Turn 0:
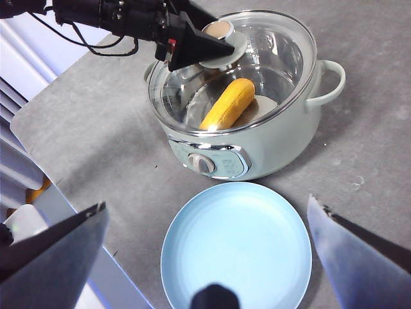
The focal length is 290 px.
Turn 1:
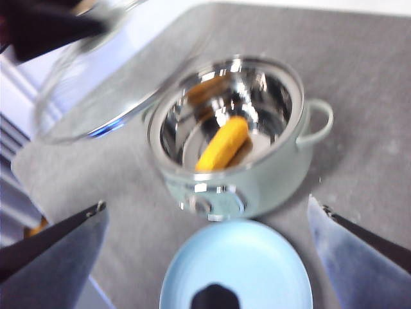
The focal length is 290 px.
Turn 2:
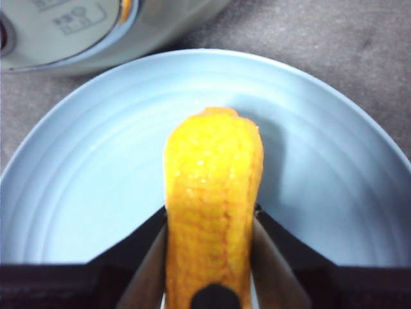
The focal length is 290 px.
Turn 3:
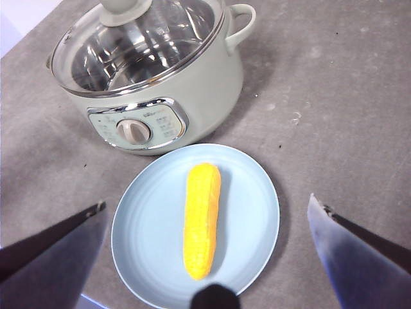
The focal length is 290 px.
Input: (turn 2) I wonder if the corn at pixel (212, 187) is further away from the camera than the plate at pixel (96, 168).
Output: no
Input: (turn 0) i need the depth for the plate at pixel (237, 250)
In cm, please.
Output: 39.4 centimetres
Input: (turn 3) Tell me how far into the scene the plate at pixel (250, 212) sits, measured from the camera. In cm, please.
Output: 33.7 centimetres
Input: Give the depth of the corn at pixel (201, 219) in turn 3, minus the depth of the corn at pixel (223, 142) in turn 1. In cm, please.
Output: -13.8 centimetres
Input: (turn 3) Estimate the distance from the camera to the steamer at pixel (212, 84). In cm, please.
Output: 35.2 centimetres
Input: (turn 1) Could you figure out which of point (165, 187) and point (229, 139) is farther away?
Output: point (165, 187)
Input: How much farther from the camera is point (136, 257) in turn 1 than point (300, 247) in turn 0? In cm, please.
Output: 10.7 centimetres
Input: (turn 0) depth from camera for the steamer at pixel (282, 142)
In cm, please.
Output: 37.7 centimetres
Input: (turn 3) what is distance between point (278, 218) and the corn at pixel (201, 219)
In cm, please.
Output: 8.2 centimetres
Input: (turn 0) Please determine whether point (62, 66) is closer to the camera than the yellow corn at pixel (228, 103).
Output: no
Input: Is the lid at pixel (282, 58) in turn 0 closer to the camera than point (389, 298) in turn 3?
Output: no
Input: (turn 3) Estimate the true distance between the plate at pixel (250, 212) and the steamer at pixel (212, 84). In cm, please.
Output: 16.0 centimetres
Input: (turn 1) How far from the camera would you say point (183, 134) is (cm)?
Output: 51.3 centimetres
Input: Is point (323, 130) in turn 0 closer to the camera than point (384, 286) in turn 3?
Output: no
